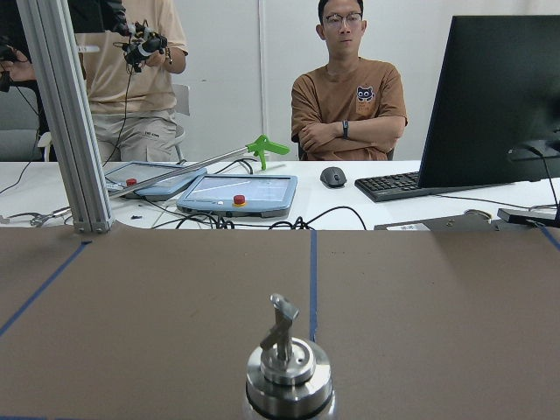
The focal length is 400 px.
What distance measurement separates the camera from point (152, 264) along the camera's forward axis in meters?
0.647

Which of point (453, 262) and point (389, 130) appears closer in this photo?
point (453, 262)

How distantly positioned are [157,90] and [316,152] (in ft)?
2.389

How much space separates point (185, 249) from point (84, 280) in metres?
0.159

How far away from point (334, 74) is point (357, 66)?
0.092 meters

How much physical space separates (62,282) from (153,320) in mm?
185

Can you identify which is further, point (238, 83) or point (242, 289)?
point (238, 83)

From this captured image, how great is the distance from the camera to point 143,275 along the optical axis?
0.620m

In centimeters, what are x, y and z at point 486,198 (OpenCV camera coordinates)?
(55.2, -2.8, 109.0)

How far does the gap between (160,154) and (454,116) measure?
1.280m

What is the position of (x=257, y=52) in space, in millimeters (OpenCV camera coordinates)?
(-141, -937, 2433)

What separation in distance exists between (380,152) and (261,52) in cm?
119.7

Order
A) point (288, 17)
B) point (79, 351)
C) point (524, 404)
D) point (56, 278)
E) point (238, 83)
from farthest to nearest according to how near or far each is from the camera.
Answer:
point (238, 83)
point (288, 17)
point (56, 278)
point (79, 351)
point (524, 404)

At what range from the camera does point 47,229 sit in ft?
2.495

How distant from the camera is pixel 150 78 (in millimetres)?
1693

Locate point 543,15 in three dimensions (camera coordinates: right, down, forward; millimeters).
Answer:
(442, -325, 676)

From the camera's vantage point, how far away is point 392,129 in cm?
156.8

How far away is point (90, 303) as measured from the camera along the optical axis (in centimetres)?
56.1

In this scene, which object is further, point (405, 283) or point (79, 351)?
point (405, 283)

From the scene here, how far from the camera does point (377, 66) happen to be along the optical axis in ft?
5.142

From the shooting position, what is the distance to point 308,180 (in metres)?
1.234

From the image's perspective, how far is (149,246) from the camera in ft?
2.290

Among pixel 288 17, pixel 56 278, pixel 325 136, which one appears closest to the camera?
pixel 56 278
